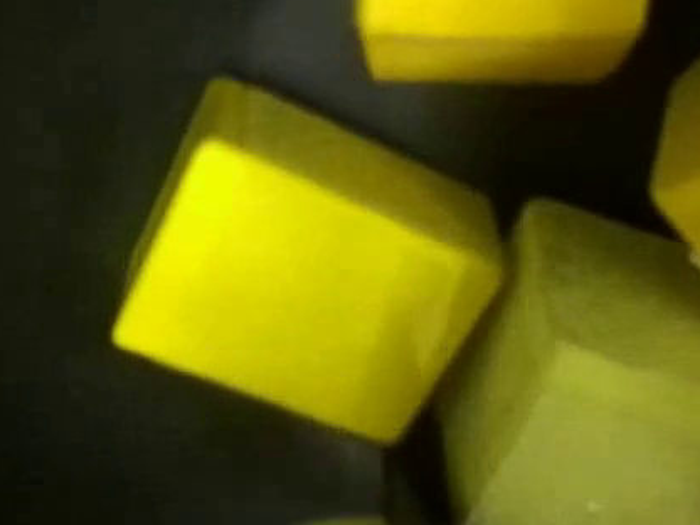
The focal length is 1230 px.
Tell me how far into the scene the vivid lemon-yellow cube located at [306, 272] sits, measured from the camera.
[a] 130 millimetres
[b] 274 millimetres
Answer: [a] 130 millimetres
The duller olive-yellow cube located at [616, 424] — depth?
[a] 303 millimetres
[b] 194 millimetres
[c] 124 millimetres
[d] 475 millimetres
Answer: [c] 124 millimetres
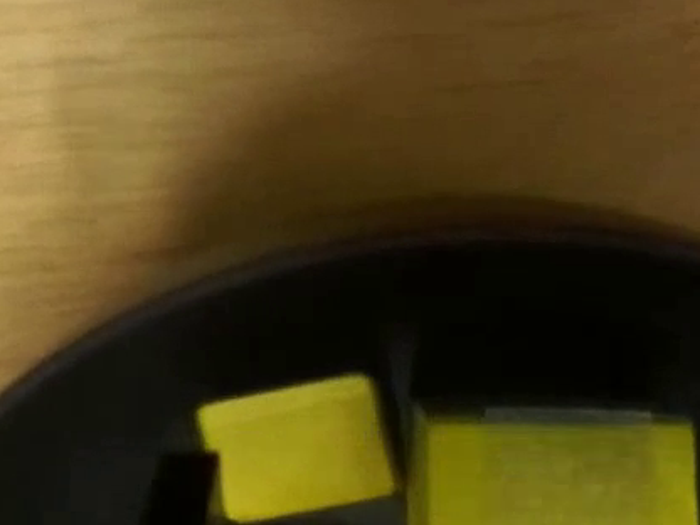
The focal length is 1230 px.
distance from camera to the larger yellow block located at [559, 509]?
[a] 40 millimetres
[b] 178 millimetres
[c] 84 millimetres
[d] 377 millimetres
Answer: [b] 178 millimetres
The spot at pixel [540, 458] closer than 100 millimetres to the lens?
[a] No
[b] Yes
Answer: [a] No
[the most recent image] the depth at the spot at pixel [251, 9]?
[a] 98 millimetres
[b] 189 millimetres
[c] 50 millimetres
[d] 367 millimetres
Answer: [b] 189 millimetres
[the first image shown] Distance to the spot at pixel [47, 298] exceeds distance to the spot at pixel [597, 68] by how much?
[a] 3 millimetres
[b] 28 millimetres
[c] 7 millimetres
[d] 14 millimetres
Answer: [b] 28 millimetres
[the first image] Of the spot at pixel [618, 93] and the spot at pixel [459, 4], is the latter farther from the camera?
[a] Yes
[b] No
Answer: [b] No
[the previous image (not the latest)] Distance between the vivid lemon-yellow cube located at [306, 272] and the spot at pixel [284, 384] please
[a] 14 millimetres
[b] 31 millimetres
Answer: [a] 14 millimetres
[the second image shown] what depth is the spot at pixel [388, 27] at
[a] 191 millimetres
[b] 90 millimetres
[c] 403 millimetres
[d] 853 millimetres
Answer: [a] 191 millimetres
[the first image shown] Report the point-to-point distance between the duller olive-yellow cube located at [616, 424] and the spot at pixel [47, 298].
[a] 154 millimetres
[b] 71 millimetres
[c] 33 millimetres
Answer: [b] 71 millimetres
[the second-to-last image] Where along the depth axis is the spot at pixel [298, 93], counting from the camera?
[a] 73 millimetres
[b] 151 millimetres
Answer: [b] 151 millimetres
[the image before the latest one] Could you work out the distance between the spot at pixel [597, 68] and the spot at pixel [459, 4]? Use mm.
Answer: 17 millimetres
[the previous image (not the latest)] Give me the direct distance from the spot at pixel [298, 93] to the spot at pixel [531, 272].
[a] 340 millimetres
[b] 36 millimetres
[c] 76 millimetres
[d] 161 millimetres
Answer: [b] 36 millimetres
